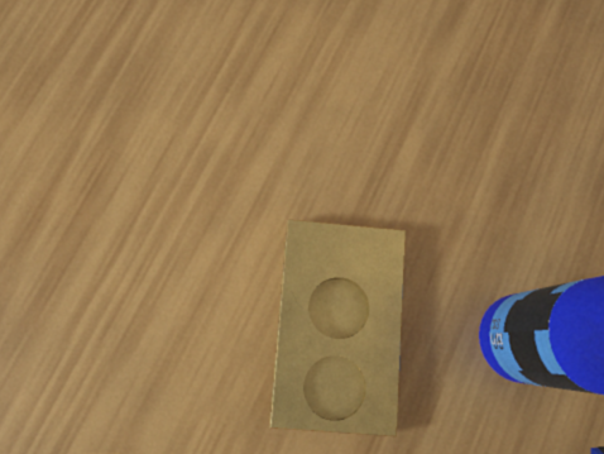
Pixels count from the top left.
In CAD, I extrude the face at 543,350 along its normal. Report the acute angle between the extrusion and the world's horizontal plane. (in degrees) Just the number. 0
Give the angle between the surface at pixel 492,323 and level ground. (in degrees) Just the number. 89
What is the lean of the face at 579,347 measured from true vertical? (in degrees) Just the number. 26
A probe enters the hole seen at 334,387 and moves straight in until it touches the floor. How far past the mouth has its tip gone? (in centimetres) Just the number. 0.4
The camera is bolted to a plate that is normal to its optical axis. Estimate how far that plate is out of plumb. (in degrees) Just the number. 77
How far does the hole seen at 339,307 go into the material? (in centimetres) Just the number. 0.8
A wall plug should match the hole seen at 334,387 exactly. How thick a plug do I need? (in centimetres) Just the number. 3.3
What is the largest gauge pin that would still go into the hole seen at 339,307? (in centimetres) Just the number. 3.3
